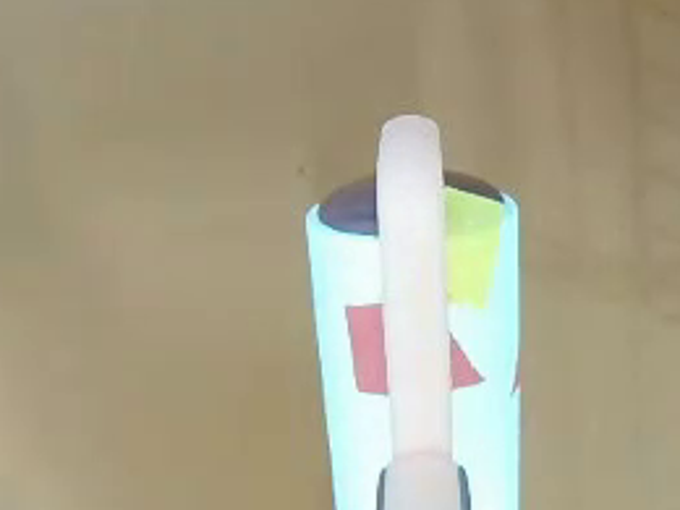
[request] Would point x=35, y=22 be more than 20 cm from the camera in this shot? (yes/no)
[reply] Yes
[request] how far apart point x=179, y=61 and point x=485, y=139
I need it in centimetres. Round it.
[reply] About 13 cm
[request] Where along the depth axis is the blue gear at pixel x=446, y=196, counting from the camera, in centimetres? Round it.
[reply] I can't tell, because I don't see any blue gear.
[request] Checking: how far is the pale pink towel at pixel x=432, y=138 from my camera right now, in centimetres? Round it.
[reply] No pale pink towel in view, so I can't say.
